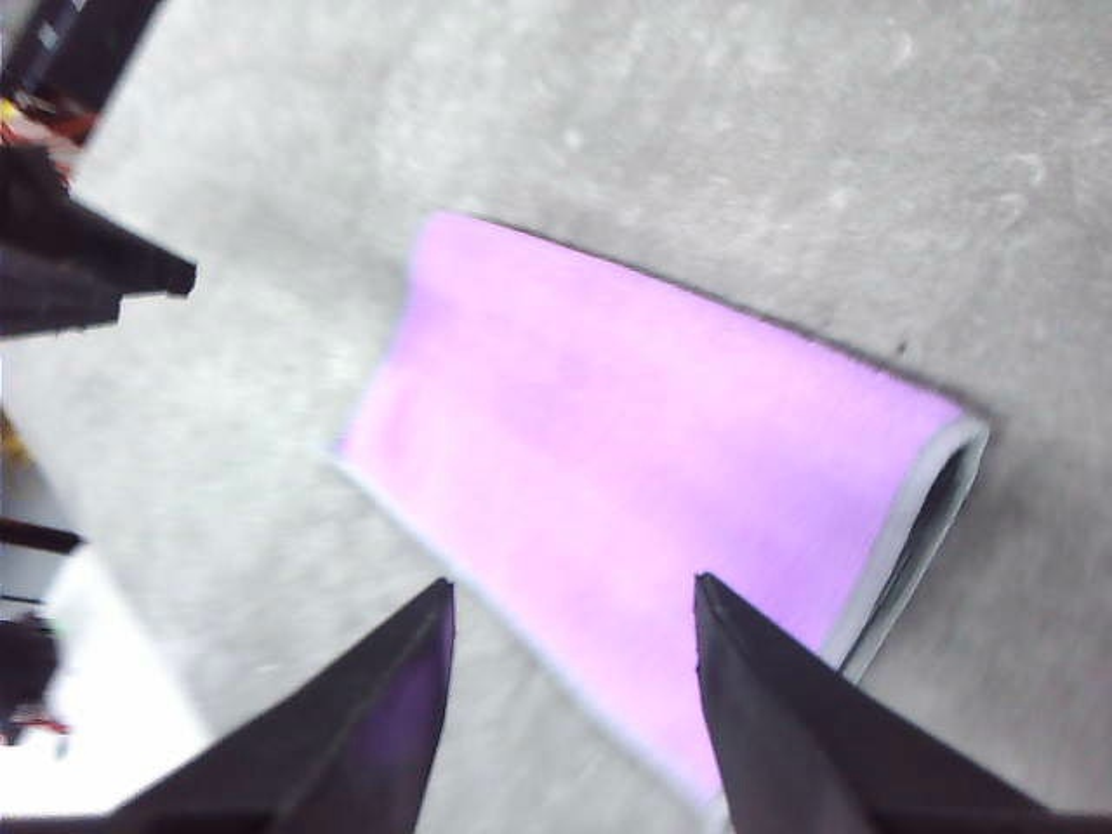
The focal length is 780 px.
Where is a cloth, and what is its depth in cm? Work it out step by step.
Position in the image: (643, 463)
Endpoints: (558, 672), (720, 305)
Size in the image = sqrt((720 - 558)^2 + (672 - 305)^2) = 401 px
Actual size: about 12.7 cm
Depth = focal length * actual size / size in the image = 780 * 12.7 / 401 = 24.7 cm
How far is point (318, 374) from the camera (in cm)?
38.5
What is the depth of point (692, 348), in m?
0.25
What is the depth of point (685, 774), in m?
0.21
